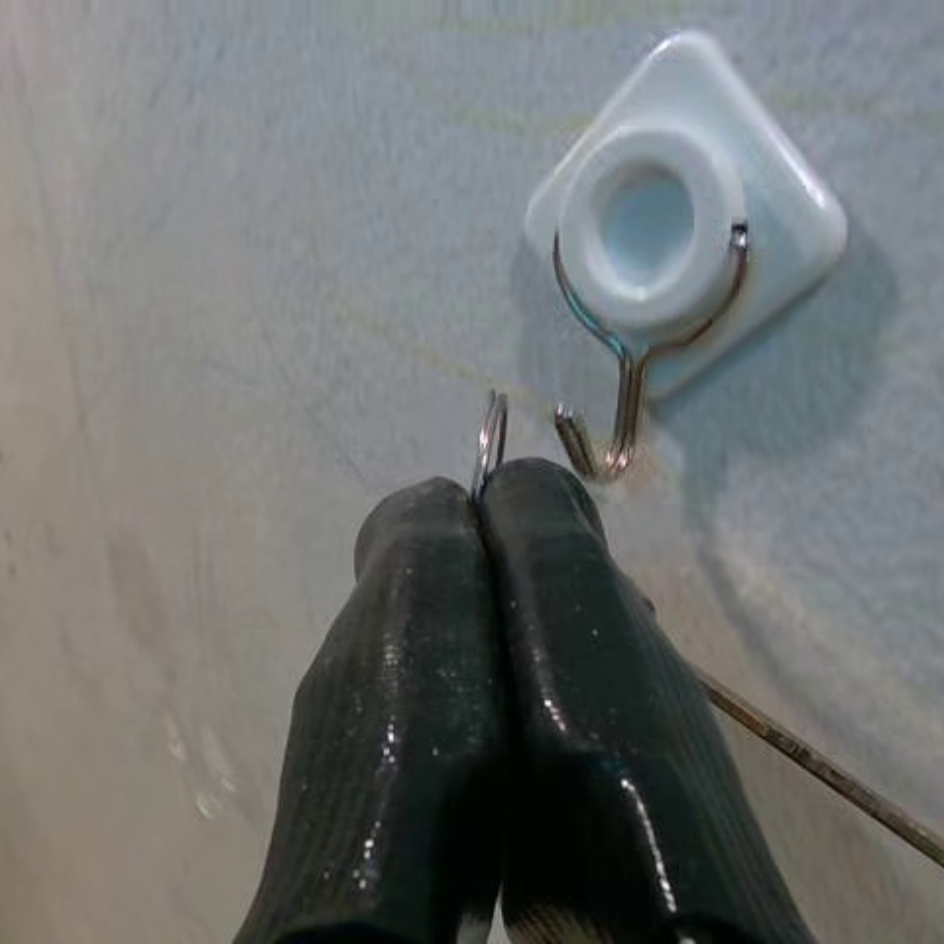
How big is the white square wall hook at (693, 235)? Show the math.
True size: about 4.1 cm
Endpoints: (600, 113), (761, 324)
Apparent size = sqrt((761 - 600)^2 + (324 - 113)^2) = 265 px
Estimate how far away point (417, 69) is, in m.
0.15
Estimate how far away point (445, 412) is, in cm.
16.4
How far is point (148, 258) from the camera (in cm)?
25.1
